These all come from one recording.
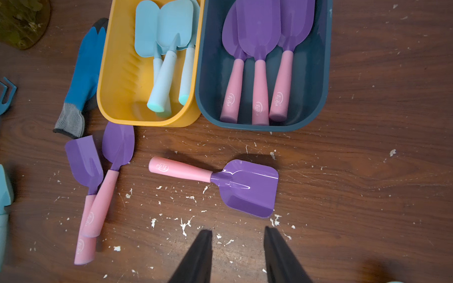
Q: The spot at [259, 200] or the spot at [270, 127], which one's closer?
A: the spot at [270, 127]
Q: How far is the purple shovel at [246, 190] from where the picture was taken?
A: approximately 25.0cm
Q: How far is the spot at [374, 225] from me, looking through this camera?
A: approximately 21.7cm
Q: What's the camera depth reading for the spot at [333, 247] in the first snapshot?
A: approximately 22.5cm
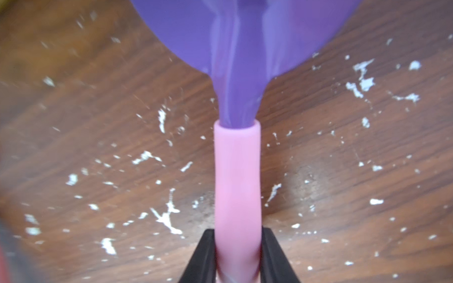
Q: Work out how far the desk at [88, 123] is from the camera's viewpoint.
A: approximately 12.3cm
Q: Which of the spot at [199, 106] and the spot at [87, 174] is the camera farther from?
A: the spot at [87, 174]
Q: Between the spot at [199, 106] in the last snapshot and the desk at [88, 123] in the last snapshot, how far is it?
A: approximately 8.2cm
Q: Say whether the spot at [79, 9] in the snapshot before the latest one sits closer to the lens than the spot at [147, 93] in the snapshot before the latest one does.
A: no
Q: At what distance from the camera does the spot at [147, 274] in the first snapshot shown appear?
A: approximately 28.2cm
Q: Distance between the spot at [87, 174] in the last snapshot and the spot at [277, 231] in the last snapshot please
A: approximately 14.6cm
